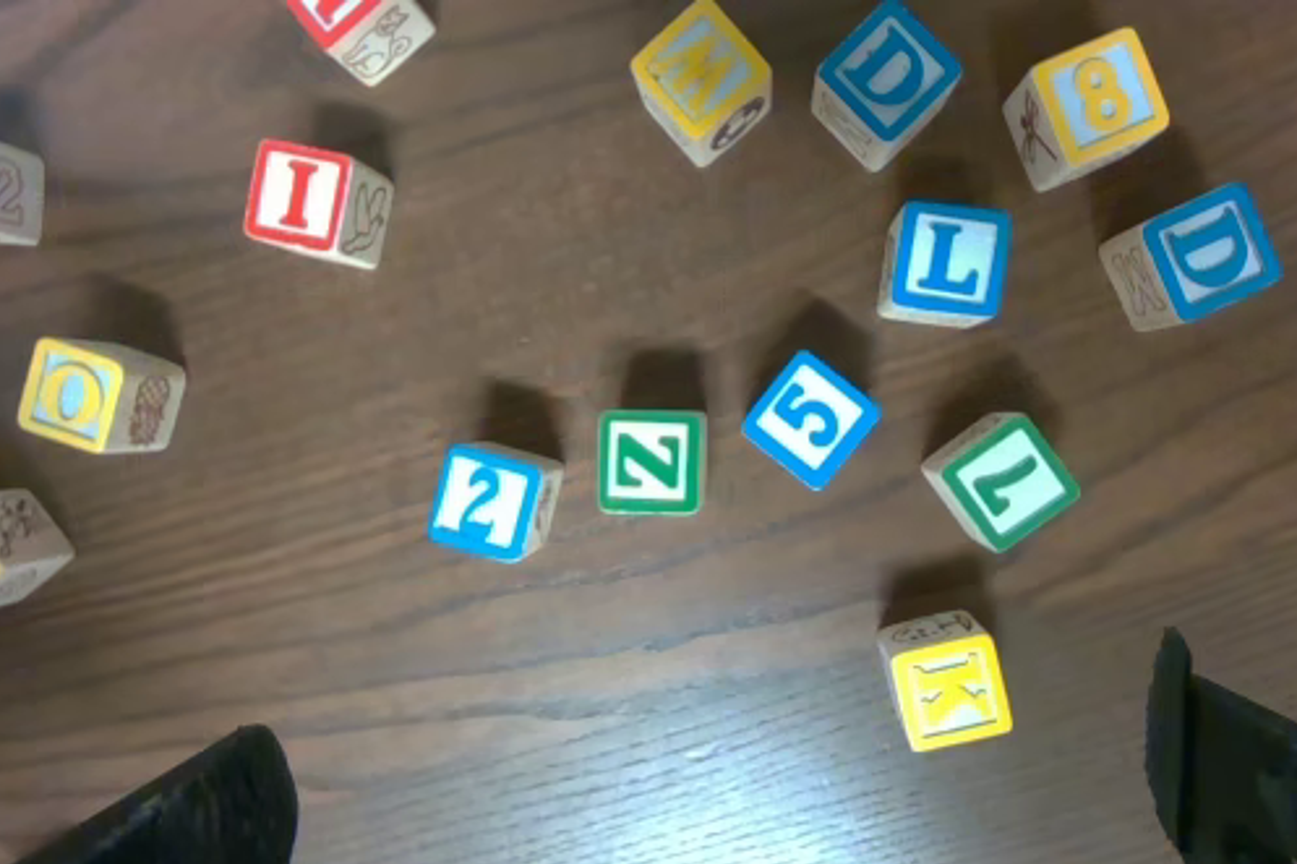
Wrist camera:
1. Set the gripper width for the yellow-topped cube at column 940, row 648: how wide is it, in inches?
1.2 inches.
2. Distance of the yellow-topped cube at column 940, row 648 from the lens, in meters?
0.246 meters.
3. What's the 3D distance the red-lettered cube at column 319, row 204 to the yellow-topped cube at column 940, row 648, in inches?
8.9 inches.
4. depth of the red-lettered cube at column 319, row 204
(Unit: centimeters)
25.2 centimeters.
